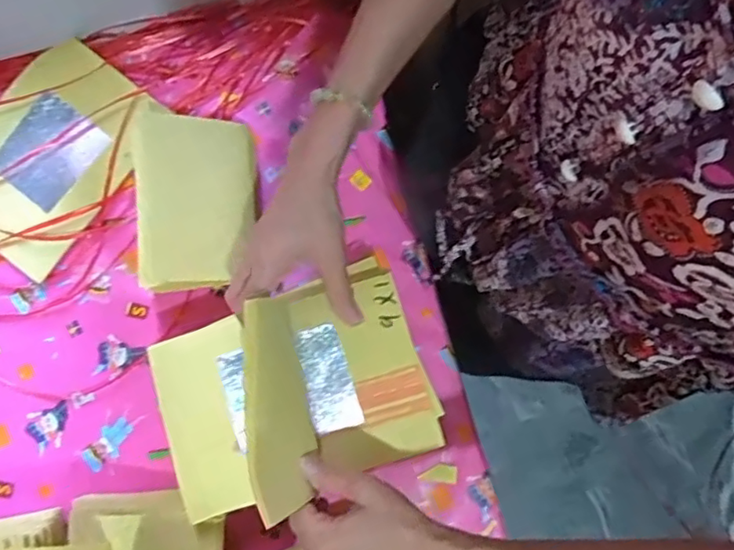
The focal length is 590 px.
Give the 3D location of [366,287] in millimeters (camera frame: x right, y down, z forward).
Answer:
(-1, 11, 544)

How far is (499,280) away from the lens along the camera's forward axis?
1.529 feet

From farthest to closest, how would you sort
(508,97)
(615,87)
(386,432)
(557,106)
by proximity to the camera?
(386,432)
(508,97)
(557,106)
(615,87)

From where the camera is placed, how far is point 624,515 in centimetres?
138.0

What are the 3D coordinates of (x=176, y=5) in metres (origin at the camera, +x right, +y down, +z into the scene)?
(-0.209, -0.296, 0.633)

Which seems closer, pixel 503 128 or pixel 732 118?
pixel 732 118

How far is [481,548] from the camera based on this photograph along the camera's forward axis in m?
0.411

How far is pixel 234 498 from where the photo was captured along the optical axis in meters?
0.513

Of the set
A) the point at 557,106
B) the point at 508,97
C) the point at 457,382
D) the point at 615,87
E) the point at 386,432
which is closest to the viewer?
the point at 615,87

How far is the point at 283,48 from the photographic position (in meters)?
0.645

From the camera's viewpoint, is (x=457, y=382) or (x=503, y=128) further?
(x=457, y=382)

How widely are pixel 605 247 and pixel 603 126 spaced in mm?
61

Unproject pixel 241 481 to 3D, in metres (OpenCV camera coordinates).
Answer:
(-0.113, 0.184, 0.519)

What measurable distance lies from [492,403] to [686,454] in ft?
1.482

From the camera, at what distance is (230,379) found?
1.714 feet

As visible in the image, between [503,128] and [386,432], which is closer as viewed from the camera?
[503,128]

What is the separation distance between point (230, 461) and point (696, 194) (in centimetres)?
43.0

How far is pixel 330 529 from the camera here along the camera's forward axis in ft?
1.440

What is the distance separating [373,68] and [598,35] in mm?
185

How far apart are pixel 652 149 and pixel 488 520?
446mm

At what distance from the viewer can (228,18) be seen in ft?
2.128

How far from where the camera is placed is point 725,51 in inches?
8.64

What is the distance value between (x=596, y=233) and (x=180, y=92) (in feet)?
1.628
